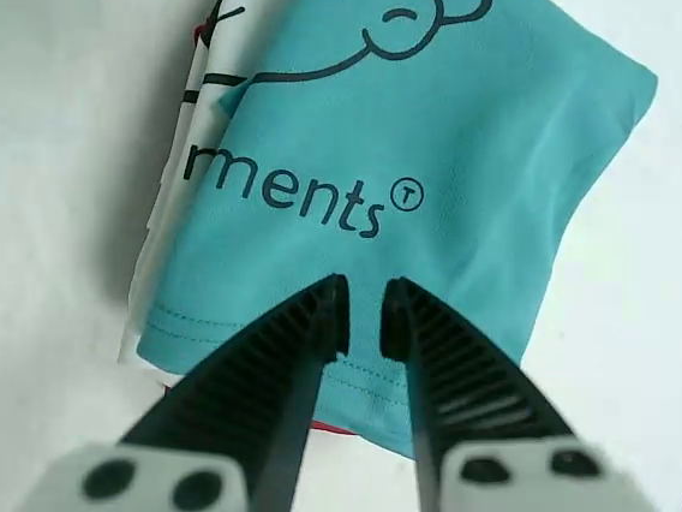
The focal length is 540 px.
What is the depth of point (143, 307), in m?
0.185
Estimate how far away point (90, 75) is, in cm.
21.7
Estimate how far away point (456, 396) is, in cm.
9.2
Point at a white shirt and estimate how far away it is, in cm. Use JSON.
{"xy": [192, 183], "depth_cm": 18.7}
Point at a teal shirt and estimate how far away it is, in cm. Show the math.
Location: (396, 176)
Opposite edges: (232, 117), (548, 277)
Apparent size = sqrt((548 - 232)^2 + (277 - 117)^2) = 354 px
Real size: about 12.4 cm
Distance = focal length * real size / apparent size = 540 * 12.4 / 354 = 18.9 cm
